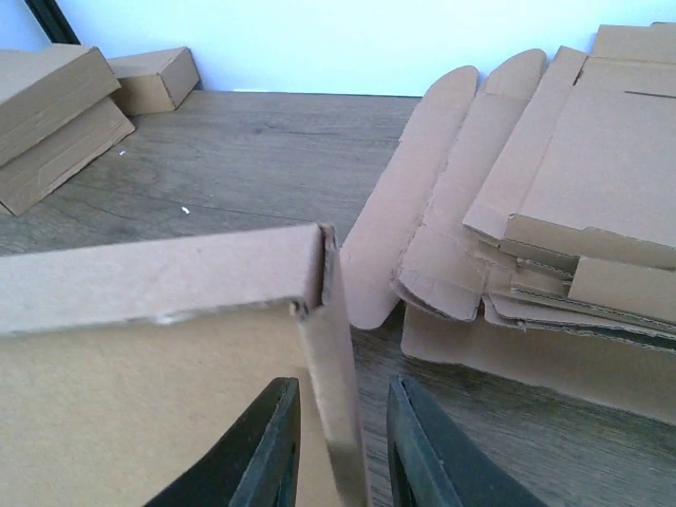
What's the camera depth reading for the point at (324, 52)? No need to be exact.
Answer:
~0.52 m
What's the camera depth reading for the point at (510, 15)? No need to be exact.
Answer:
~0.41 m
What's the camera depth reading for the point at (351, 315)? No need to be exact.
Answer:
~0.26 m
What's the camera depth reading for the point at (673, 278)? No need to be exact.
Answer:
~0.19 m
